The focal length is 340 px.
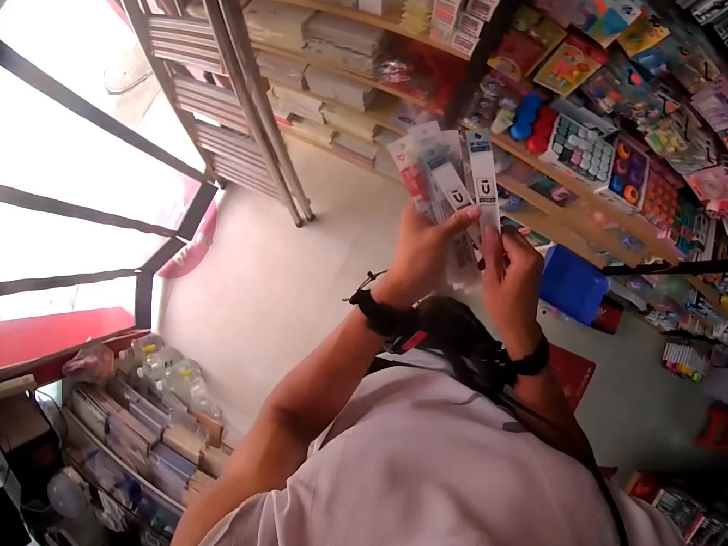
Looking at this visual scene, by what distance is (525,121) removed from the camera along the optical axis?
711 millimetres

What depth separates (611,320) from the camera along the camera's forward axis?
146.7 centimetres

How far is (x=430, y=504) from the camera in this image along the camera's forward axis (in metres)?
0.189

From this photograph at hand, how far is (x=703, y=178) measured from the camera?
464 millimetres

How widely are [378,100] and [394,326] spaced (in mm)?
811

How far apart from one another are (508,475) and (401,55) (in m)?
0.826

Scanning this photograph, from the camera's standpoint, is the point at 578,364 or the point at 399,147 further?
the point at 578,364

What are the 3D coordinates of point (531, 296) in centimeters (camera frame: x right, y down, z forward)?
(18.8, 2.8, 34.7)

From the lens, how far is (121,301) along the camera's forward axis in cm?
135.1

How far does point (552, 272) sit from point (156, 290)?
1891mm

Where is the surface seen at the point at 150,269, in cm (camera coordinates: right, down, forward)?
(-107.2, -1.7, 142.7)

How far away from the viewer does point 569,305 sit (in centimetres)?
128.8

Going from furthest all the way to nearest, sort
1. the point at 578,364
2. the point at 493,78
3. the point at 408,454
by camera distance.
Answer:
the point at 578,364 > the point at 493,78 > the point at 408,454

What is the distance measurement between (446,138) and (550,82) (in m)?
0.438

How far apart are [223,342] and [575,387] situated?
73.49 inches

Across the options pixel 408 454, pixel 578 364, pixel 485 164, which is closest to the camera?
pixel 408 454

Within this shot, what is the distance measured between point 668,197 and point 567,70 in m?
0.560

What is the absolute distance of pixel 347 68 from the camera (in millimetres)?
789

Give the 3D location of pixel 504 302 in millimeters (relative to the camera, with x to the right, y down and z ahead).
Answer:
(154, 33, 348)

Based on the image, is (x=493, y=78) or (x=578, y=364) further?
(x=578, y=364)

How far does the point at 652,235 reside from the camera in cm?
76.6

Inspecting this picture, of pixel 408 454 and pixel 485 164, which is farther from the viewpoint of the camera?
pixel 485 164

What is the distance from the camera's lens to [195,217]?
1.455m
